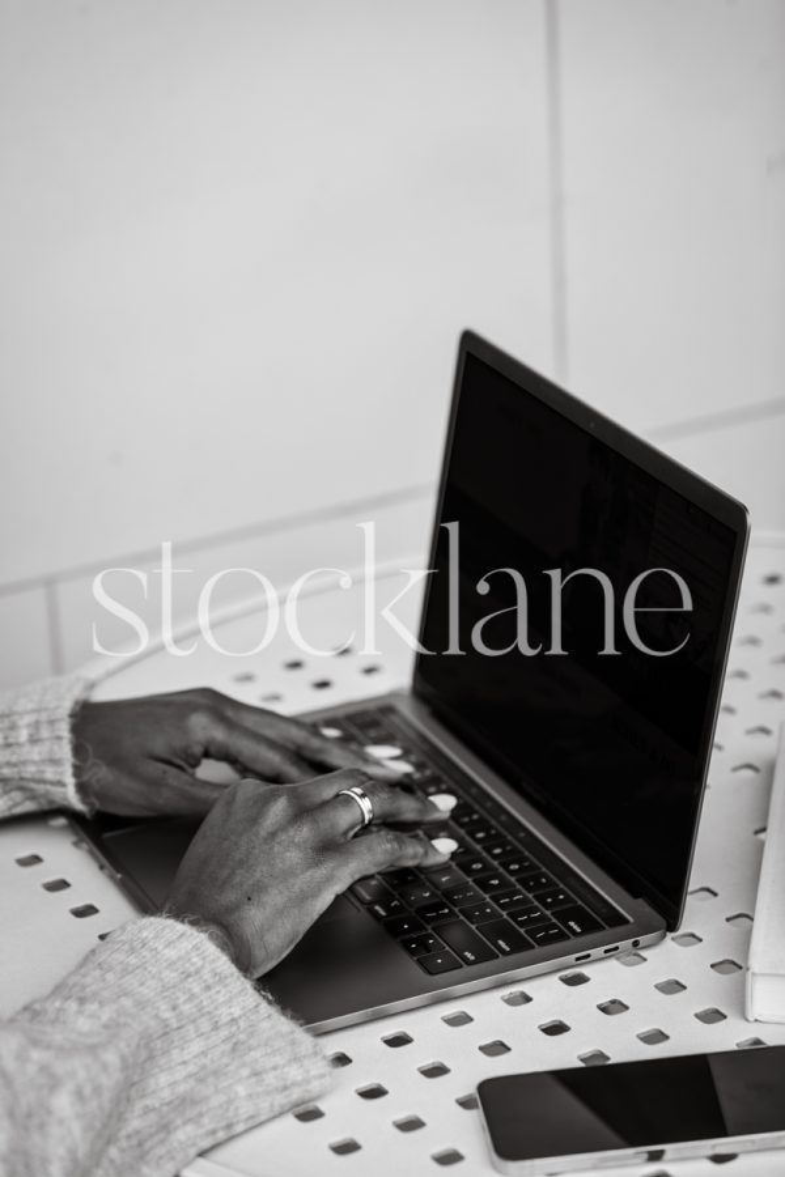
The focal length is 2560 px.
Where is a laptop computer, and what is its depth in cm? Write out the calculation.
Position in the image: (525, 709)
Edges: (389, 1012), (640, 442)
Size in pixels = √((640 - 389)² + (1012 - 442)²) = 623 px
True size ≈ 30.0 cm
Depth = focal length · true size / size in pixels = 2560 · 30.0 / 623 = 123.3 cm
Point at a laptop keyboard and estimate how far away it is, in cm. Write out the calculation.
Position in the image: (476, 876)
Edges: (330, 717), (542, 947)
Size in pixels = √((542 - 330)² + (947 - 717)²) = 313 px
True size ≈ 14.9 cm
Depth = focal length · true size / size in pixels = 2560 · 14.9 / 313 = 121.9 cm
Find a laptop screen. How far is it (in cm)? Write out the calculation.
Position in the image: (576, 632)
Edges: (470, 353), (670, 918)
Size in pixels = √((670 - 470)² + (918 - 353)²) = 599 px
True size ≈ 29.2 cm
Depth = focal length · true size / size in pixels = 2560 · 29.2 / 599 = 124.8 cm
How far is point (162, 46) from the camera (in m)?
1.92
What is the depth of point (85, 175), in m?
1.92
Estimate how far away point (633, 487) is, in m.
1.19
